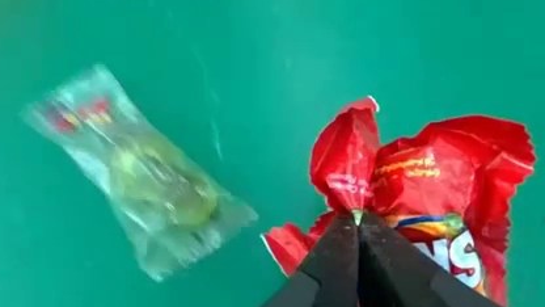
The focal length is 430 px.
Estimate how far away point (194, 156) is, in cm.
15.2
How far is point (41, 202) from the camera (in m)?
0.147
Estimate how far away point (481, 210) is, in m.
0.117
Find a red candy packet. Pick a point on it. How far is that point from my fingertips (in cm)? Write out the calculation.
Where the fingertips would meet: pixel (353, 238), depth: about 10.9 cm
Red candy packet: pixel (435, 181), depth: about 11.4 cm
Forward = object depth - fingertip depth = 11.4 - 10.9 = 0.5 cm
Right of the fingertips: about 2.2 cm
Down from the fingertips: about -1.4 cm
Total distance = sqrt(forward^2 + right^2 + down^2) = sqrt(0.5^2 + 2.2^2 + (-1.4)^2) = 2.7 cm
